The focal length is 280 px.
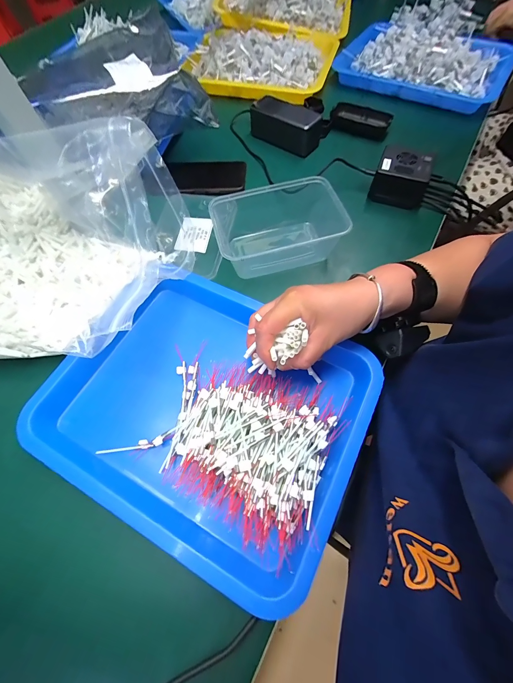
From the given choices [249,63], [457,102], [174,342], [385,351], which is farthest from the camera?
[249,63]

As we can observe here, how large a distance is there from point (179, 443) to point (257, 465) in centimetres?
8.9

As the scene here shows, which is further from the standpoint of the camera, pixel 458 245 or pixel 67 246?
pixel 67 246

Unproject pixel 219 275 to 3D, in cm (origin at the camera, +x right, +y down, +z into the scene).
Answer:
(-5.5, -9.7, 41.4)

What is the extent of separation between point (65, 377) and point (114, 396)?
5.8cm

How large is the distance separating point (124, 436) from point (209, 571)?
16.5cm

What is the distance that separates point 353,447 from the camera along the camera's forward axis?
289 mm

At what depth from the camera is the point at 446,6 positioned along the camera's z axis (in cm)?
69.7

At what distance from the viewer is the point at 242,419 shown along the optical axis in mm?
276

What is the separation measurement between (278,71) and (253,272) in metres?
0.509

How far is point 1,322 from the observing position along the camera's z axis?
1.084 ft

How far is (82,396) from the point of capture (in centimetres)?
34.0

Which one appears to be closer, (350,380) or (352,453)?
(352,453)

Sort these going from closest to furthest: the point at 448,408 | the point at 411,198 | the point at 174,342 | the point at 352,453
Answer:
the point at 448,408 < the point at 352,453 < the point at 174,342 < the point at 411,198

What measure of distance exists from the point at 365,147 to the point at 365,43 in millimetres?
288

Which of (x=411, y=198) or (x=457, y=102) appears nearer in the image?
(x=411, y=198)

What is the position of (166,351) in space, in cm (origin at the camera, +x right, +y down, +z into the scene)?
(-12.0, 1.4, 37.4)

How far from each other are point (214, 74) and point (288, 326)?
690 mm

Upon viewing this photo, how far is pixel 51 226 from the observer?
0.388 m

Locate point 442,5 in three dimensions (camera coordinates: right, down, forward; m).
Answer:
(0.466, -0.843, 0.704)

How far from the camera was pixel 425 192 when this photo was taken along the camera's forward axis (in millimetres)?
447

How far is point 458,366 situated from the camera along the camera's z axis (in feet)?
0.813

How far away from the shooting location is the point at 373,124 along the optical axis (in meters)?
0.535
